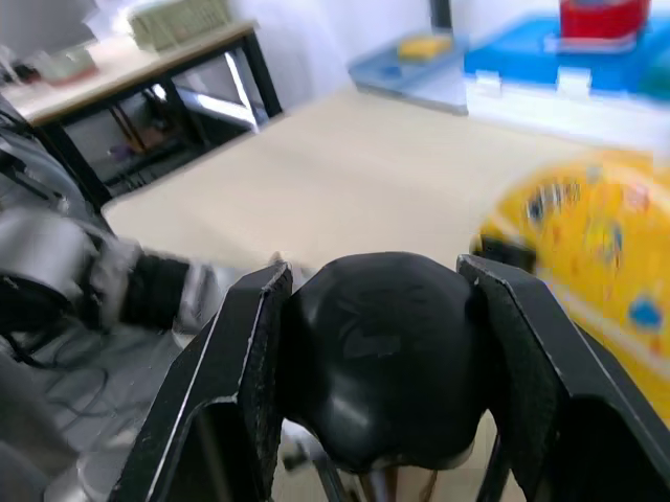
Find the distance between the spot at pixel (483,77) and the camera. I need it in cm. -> 56.0 cm
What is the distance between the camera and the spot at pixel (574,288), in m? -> 0.204 m
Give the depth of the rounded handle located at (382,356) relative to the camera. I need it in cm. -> 7.1 cm
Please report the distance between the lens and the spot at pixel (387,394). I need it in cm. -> 6.8 cm
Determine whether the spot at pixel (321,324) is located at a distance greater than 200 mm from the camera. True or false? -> False
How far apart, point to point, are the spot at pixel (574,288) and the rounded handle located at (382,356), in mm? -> 173 mm
